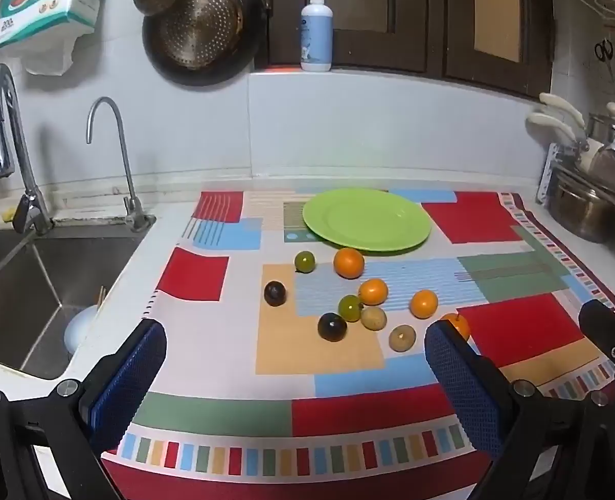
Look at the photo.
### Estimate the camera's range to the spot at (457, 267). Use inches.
16.8 inches

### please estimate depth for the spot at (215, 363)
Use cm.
28.5 centimetres

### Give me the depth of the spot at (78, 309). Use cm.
58.7 centimetres

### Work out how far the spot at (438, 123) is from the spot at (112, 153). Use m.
0.676 metres

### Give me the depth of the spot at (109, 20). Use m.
0.384 metres

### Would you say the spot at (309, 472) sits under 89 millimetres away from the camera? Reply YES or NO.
NO

